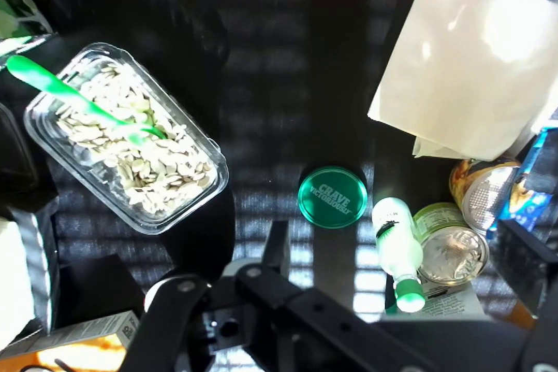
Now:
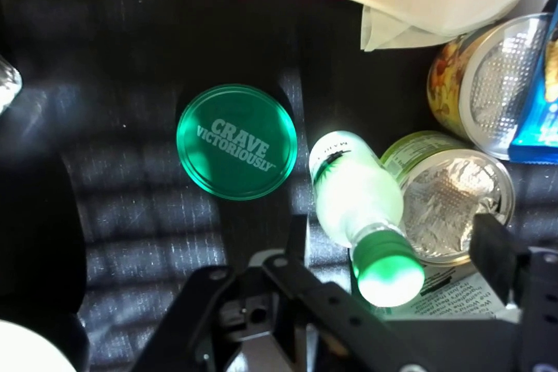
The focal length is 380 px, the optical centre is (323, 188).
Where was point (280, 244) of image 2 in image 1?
[348, 256]
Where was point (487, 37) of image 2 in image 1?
[483, 172]
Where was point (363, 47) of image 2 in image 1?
[414, 154]
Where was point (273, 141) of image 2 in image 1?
[352, 198]
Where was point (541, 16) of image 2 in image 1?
[513, 168]
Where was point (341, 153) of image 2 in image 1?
[393, 223]
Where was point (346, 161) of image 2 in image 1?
[395, 230]
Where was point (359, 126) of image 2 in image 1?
[405, 194]
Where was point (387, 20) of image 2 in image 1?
[430, 144]
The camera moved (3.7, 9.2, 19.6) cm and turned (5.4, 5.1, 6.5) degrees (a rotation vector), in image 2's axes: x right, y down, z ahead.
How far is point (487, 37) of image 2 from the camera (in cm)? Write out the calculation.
In image 1: (483, 172)
Lens distortion: small
Without the rotation = (483, 172) rotated by (-5.4, -5.1, -6.5) degrees = (444, 192)
Shift in y = 192 - 37 = 155 px
Pixels from centre = 192 - 188 = 4 px
Depth = (focal length * move down - pixels from centre * move ahead) / shift = (380 * 9.2 - 4 * 19.6) / 155 = (3496 - 78.4) / 155 = 3417.6 / 155 = 22.0 cm
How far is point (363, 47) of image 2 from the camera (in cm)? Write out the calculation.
In image 1: (414, 154)
Lens distortion: small
Without the rotation = (414, 154) rotated by (-5.4, -5.1, -6.5) degrees = (376, 182)
Shift in y = 182 - 47 = 135 px
Pixels from centre = 182 - 188 = -6 px
Depth = (focal length * move down - pixels from centre * move ahead) / shift = (380 * 9.2 - (-6) * 19.6) / 135 = (3496 - (-117.6)) / 135 = 3613.6 / 135 = 26.8 cm
